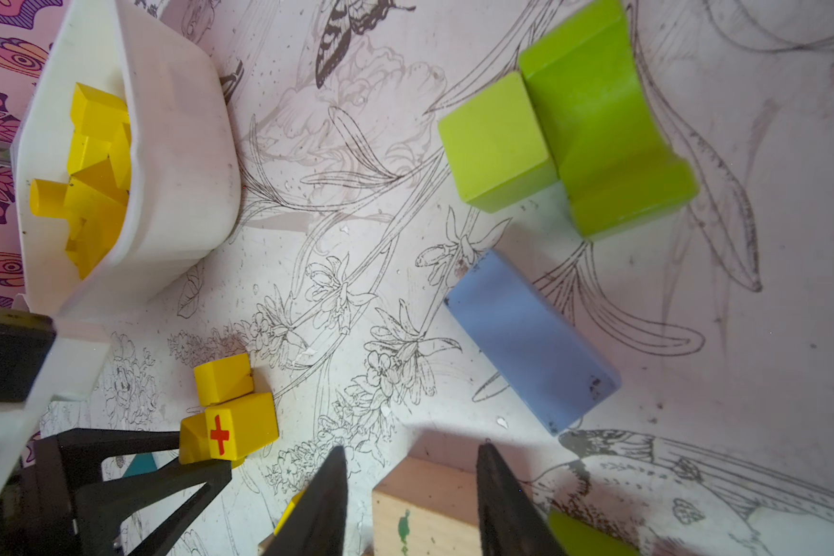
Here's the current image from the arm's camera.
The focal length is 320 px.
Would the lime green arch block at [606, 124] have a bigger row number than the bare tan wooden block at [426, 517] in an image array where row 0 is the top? no
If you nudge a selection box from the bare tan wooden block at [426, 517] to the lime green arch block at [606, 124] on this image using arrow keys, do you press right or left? right
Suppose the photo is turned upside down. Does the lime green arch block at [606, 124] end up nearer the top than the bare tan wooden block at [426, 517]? no
